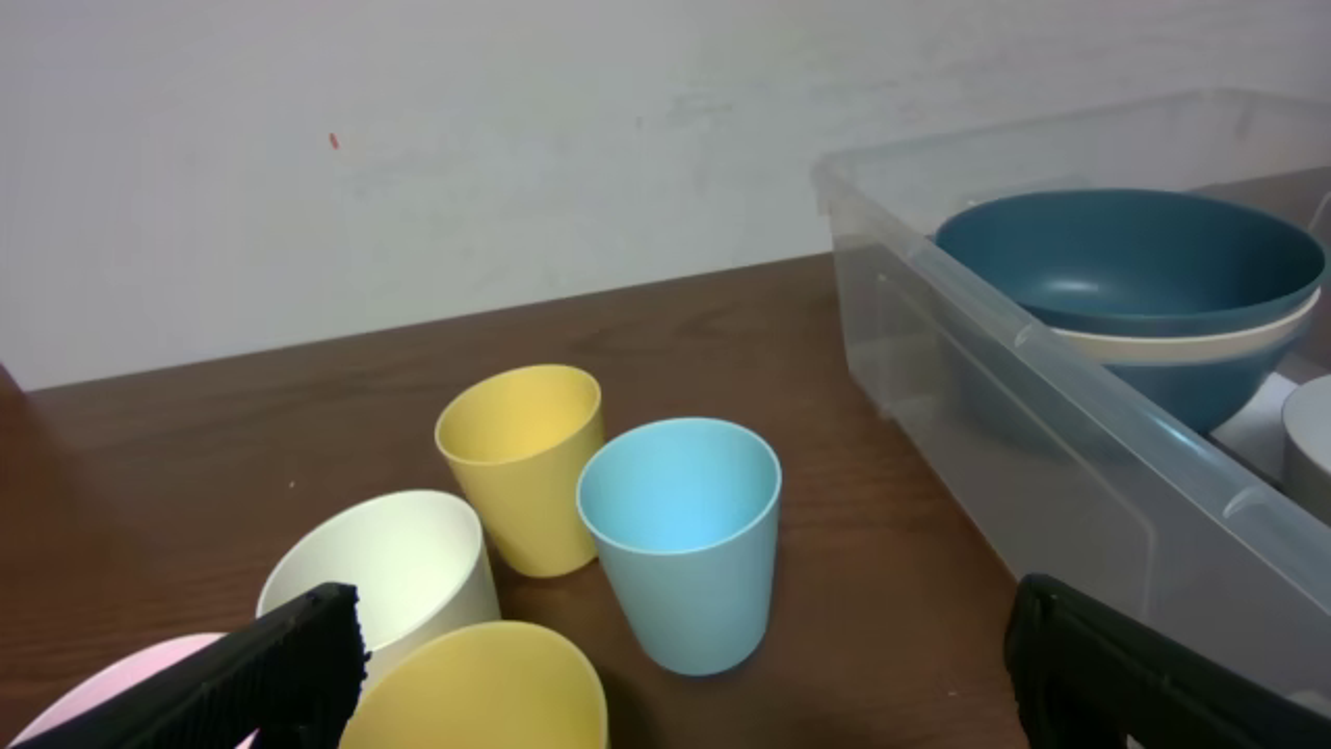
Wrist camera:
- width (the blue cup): 6.8 cm.
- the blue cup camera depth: 30.1 cm.
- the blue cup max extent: 10.2 cm.
